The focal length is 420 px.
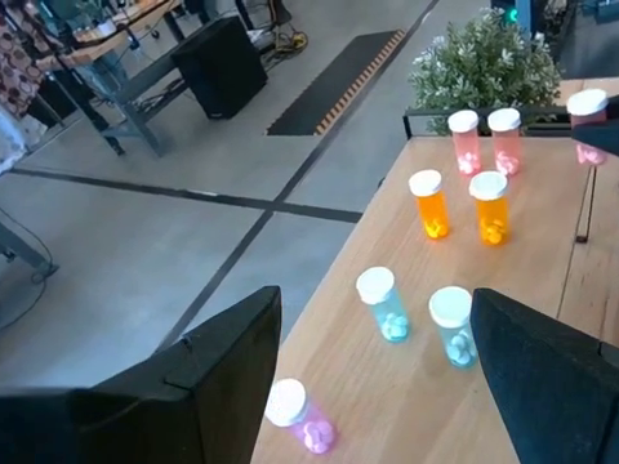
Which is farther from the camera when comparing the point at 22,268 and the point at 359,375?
the point at 22,268

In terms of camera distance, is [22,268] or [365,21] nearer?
[22,268]

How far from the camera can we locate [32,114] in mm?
4059

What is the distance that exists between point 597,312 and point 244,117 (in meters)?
3.042

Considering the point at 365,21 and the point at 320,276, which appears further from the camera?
the point at 365,21

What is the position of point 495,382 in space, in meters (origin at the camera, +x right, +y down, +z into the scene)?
(0.042, 0.034, 0.091)

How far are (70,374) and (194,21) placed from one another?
2.824 m

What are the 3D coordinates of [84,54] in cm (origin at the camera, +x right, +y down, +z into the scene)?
(-133.5, -105.8, 260.9)

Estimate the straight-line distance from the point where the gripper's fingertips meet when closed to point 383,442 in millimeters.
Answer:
197

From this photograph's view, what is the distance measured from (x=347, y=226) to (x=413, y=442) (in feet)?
5.573

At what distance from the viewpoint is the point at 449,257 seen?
346 mm

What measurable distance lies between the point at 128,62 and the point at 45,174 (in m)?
1.309

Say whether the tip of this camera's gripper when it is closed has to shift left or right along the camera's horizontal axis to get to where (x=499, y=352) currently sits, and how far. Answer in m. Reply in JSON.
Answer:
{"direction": "right", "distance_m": 0.022}

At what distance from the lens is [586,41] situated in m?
1.936

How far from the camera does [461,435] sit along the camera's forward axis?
248 mm

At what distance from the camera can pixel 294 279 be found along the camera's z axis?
1832 mm

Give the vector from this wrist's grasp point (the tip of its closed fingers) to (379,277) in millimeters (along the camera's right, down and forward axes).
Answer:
(29, 12, 176)

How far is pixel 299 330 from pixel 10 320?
8.710 ft

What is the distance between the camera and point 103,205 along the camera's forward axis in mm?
3008

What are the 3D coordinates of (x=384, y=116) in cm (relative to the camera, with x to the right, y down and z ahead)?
(46.0, -69.7, 250.2)

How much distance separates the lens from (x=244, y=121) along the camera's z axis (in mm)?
3140

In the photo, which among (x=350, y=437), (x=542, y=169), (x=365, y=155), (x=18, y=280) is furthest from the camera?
(x=18, y=280)

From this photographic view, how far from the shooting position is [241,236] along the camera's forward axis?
7.202ft

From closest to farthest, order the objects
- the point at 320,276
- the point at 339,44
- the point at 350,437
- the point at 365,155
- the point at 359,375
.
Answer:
the point at 350,437
the point at 359,375
the point at 320,276
the point at 365,155
the point at 339,44

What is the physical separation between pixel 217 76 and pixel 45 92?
2043 millimetres

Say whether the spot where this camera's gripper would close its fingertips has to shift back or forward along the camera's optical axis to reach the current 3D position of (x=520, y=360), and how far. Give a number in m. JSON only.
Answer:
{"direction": "back", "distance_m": 0.027}

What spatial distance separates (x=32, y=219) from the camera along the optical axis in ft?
10.671
